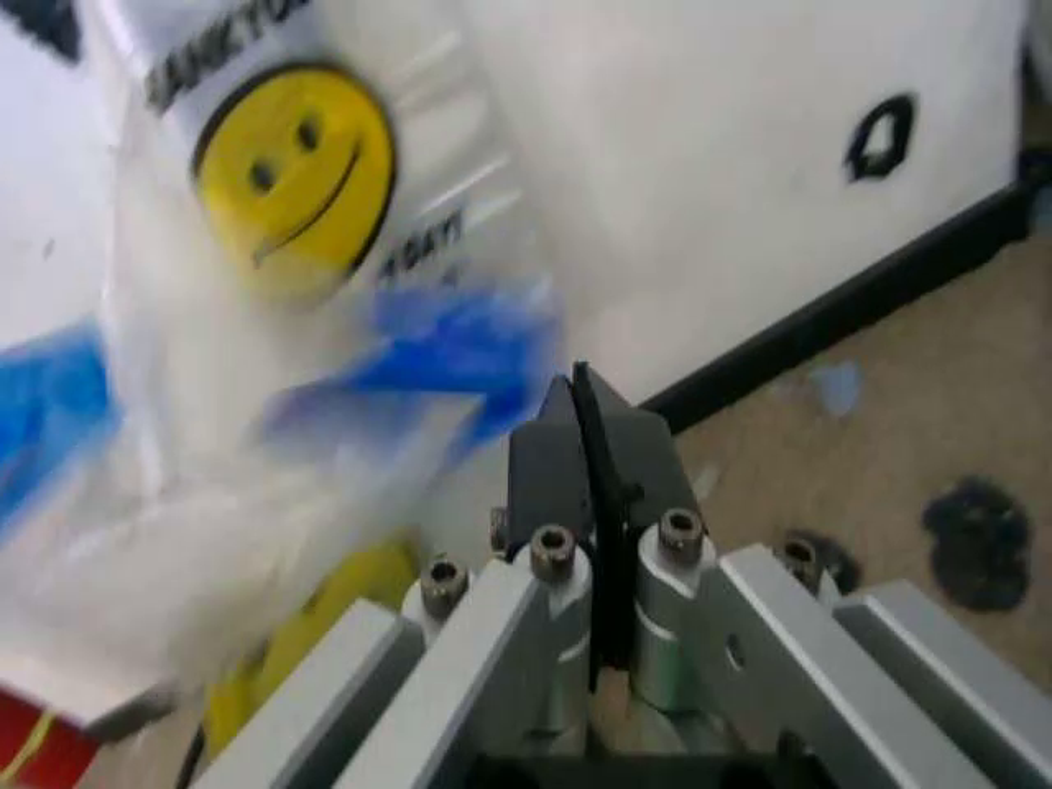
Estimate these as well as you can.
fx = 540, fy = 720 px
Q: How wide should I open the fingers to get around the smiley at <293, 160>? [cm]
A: I'd estimate 13.1 cm.
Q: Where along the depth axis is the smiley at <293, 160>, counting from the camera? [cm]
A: The camera is 36.2 cm from the smiley at <293, 160>.
